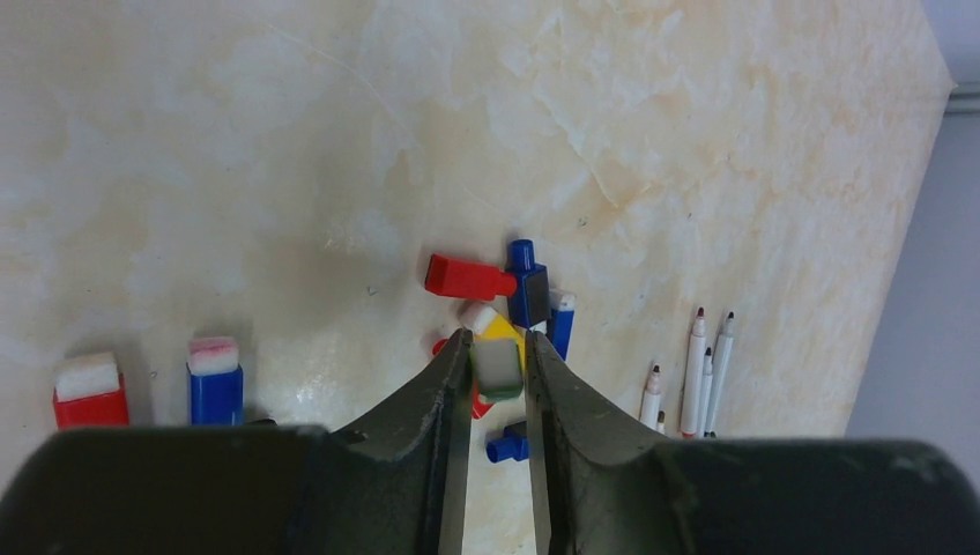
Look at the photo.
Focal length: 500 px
<question>Test item: indicate whether the pen at (696,346) is located left or right of the gripper.</question>
<answer>right</answer>
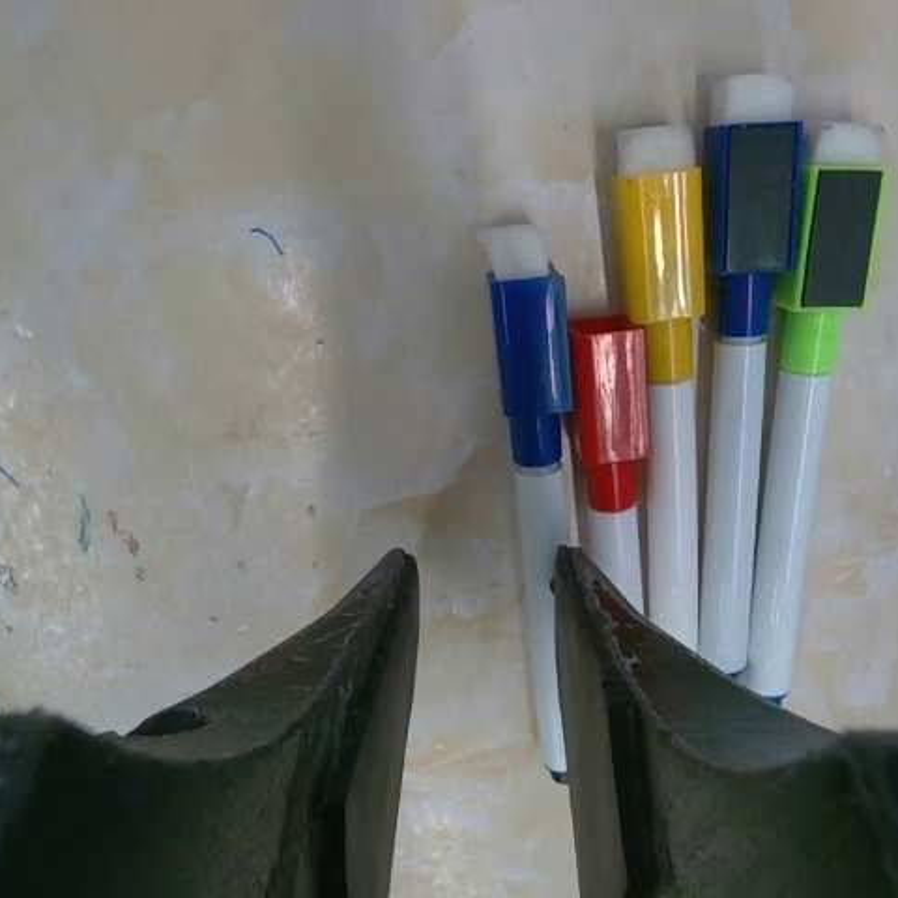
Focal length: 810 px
<question>Test item: indicate whether the thin white pen barrel at (801,388) is located left or right of the gripper.</question>
<answer>right</answer>
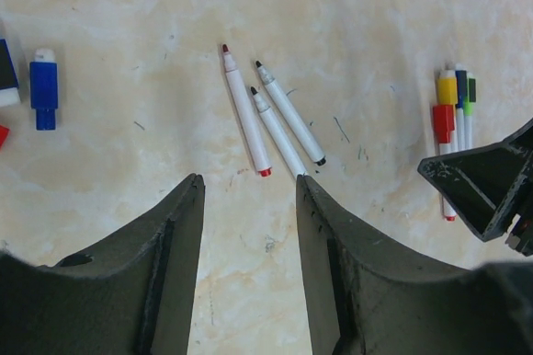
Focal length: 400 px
<question>Test item: indicate whether the red cap at (441,110) is located left or right of the gripper.</question>
<answer>right</answer>
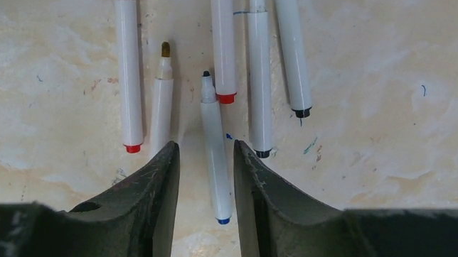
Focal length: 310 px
<question>Test item: indicate whether the pen at (131,122) is located left or right of the gripper.</question>
<answer>left</answer>
